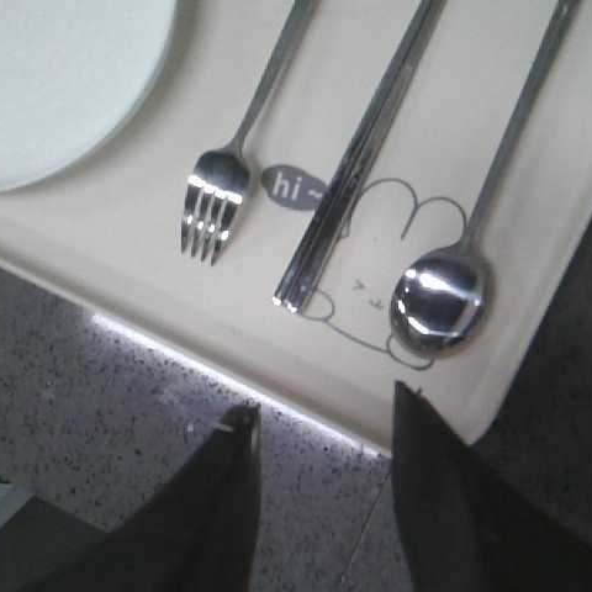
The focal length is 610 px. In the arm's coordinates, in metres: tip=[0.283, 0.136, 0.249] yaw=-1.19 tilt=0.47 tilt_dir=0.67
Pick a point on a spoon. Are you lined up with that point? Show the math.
Spoon: at (440, 296)
Going straight down, the gripper lands at: (380, 387)
Error right in the image ≈ 0.026 m
Error up in the image ≈ 0.036 m
Image right, in the arm's axes = (cos(yaw), sin(yaw)) = (cos(-1.19), sin(-1.19)) = (0.372, -0.928)
Image up, in the arm's axes = (-sin(yaw), cos(yaw)) = (0.928, 0.372)
Move = error right × image right + error up × image up = 0.026 × (0.372, -0.928) + 0.036 × (0.928, 0.372) = (0.043, -0.011) m
New position = tip + move = (0.283, 0.136) + (0.043, -0.011) = (0.326, 0.125) m
Length of the move = √(0.043² + (-0.011)²) = 0.044 m
Lined up (within 0.02 m)? 0.044 ≥ 0.02, so no
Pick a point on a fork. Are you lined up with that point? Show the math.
Fork: at (218, 179)
Going straight down, the gripper lands at: (380, 387)
Error right in the image ≈ -0.062 m
Error up in the image ≈ 0.086 m
Image right, in the arm's axes = (cos(yaw), sin(yaw)) = (cos(-1.19), sin(-1.19)) = (0.372, -0.928)
Image up, in the arm's axes = (-sin(yaw), cos(yaw)) = (0.928, 0.372)
Move = error right × image right + error up × image up = -0.062 × (0.372, -0.928) + 0.086 × (0.928, 0.372) = (0.057, 0.090) m
New position = tip + move = (0.283, 0.136) + (0.057, 0.090) = (0.340, 0.226) m
Length of the move = √(0.057² + 0.090²) = 0.107 m
Lined up (within 0.02 m)? 0.107 ≥ 0.02, so no
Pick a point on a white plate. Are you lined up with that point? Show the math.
White plate: at (32, 80)
Going straight down, the gripper lands at: (380, 387)
Error right in the image ≈ -0.151 m
Error up in the image ≈ 0.140 m
Image right, in the arm's axes = (cos(yaw), sin(yaw)) = (cos(-1.19), sin(-1.19)) = (0.372, -0.928)
Image up, in the arm's axes = (-sin(yaw), cos(yaw)) = (0.928, 0.372)
Move = error right × image right + error up × image up = -0.151 × (0.372, -0.928) + 0.140 × (0.928, 0.372) = (0.074, 0.192) m
New position = tip + move = (0.283, 0.136) + (0.074, 0.192) = (0.357, 0.328) m
Length of the move = √(0.074² + 0.192²) = 0.206 m
Lined up (within 0.02 m)? 0.206 ≥ 0.02, so no
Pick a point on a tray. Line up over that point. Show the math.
Tray: at (90, 233)
Going straight down, the gripper lands at: (380, 387)
Error right in the image ≈ -0.126 m
Error up in the image ≈ 0.070 m
Image right, in the arm's axes = (cos(yaw), sin(yaw)) = (cos(-1.19), sin(-1.19)) = (0.372, -0.928)
Image up, in the arm's axes = (-sin(yaw), cos(yaw)) = (0.928, 0.372)
Move = error right × image right + error up × image up = -0.126 × (0.372, -0.928) + 0.070 × (0.928, 0.372) = (0.018, 0.143) m
New position = tip + move = (0.283, 0.136) + (0.018, 0.143) = (0.301, 0.279) m
Length of the move = √(0.018² + 0.143²) = 0.144 m
Lined up before moving (within 0.02 m)? 0.144 ≥ 0.02, so no
